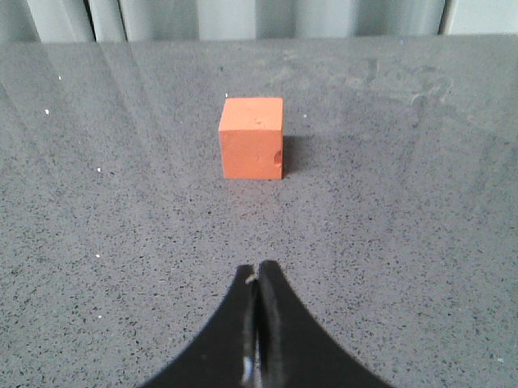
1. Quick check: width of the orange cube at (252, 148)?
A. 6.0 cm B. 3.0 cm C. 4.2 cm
A
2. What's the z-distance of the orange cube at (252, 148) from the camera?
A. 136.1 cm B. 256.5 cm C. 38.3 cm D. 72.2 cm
C
